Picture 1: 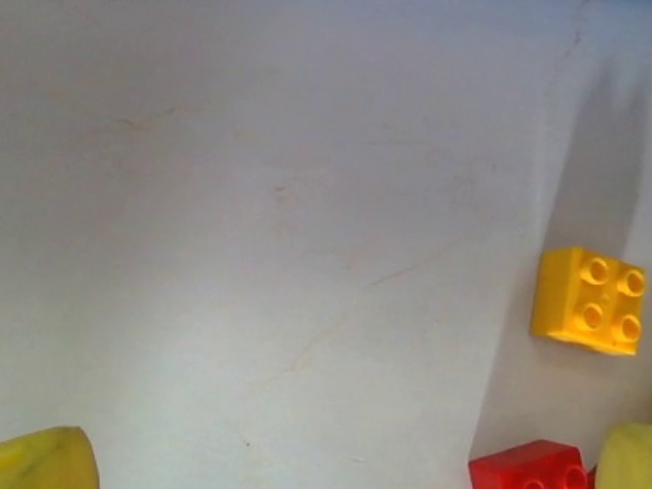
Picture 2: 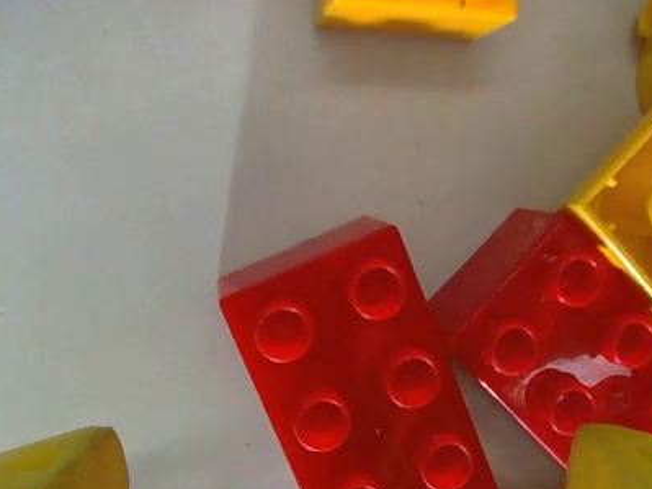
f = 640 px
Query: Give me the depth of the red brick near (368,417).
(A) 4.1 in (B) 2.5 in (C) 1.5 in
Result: (A) 4.1 in
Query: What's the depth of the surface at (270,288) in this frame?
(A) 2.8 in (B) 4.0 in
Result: (B) 4.0 in
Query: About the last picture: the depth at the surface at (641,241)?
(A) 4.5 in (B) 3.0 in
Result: (A) 4.5 in
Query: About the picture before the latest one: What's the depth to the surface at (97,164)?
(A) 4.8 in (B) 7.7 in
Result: (B) 7.7 in
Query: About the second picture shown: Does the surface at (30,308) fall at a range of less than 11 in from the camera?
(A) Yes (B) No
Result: (A) Yes
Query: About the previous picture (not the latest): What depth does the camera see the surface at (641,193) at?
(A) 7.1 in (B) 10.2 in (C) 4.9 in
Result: (B) 10.2 in
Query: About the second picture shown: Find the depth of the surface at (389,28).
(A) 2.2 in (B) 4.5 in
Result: (B) 4.5 in
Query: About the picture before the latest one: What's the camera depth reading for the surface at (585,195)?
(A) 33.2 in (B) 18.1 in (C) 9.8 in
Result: (C) 9.8 in
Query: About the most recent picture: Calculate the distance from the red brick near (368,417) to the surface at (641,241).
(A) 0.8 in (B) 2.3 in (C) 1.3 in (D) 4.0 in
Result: (B) 2.3 in
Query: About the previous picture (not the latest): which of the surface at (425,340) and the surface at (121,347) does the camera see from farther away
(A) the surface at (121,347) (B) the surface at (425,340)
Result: (B) the surface at (425,340)
